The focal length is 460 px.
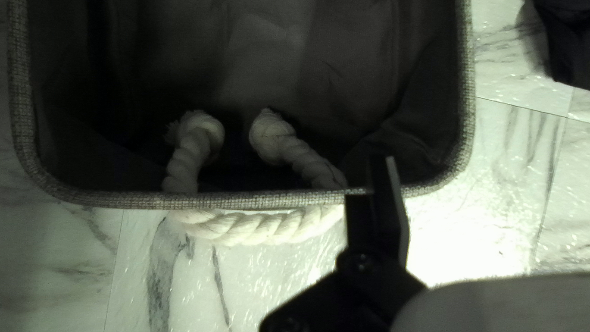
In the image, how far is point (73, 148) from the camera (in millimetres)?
227

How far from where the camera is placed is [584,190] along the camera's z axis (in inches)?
14.03

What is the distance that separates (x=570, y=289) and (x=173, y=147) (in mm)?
250

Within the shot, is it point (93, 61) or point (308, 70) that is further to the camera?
point (308, 70)

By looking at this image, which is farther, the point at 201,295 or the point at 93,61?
the point at 201,295

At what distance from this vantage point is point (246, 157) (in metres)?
0.31

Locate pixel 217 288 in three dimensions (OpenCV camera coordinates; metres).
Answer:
(-0.055, 0.087, 0.332)

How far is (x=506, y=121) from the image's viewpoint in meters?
0.34

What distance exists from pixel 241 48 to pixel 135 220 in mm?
136

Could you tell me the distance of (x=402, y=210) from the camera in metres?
0.12

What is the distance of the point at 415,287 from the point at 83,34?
0.857 ft

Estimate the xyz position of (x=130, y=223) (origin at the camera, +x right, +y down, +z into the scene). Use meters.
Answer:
(-0.110, 0.039, 0.321)

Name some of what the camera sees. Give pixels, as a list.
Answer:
- rope handle [265,227]

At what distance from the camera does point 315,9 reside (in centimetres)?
31.8

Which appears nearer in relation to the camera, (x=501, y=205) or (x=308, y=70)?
(x=308, y=70)

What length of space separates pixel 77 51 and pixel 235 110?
0.10 m

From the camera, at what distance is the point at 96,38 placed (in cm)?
29.3

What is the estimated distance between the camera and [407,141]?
24.4cm
